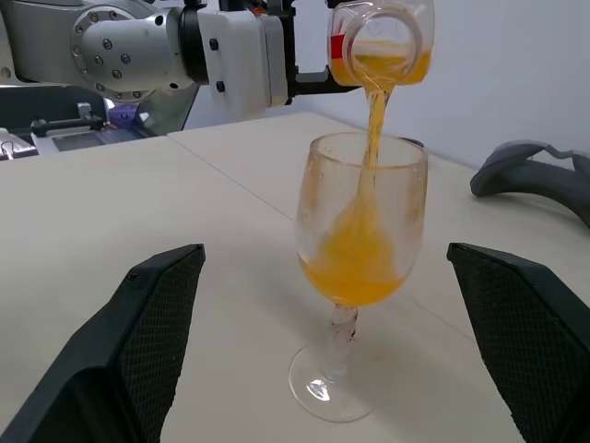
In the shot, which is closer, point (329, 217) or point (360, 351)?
point (329, 217)

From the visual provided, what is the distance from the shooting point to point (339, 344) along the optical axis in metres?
0.235

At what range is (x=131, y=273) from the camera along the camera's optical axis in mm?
76

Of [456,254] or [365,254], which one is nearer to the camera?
[456,254]

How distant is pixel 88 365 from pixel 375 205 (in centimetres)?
13.6

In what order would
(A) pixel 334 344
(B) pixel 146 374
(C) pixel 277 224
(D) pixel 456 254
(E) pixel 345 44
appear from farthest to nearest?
(C) pixel 277 224
(A) pixel 334 344
(E) pixel 345 44
(D) pixel 456 254
(B) pixel 146 374

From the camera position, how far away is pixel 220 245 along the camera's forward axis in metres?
0.395

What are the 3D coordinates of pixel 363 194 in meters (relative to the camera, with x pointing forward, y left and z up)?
(0.166, -0.035, 0.012)

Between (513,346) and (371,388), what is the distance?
0.204 m

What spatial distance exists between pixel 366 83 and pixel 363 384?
0.660 ft

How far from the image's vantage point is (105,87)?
238 mm

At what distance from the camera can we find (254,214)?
1.519 feet

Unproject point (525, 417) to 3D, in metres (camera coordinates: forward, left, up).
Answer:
(0.070, -0.046, -0.038)

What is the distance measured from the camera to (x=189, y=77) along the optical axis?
233mm

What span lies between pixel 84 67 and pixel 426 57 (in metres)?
0.202

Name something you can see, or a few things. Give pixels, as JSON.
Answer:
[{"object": "wine glass", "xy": [357, 268]}]

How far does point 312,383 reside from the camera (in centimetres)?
25.6

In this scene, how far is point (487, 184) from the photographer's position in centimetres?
51.9
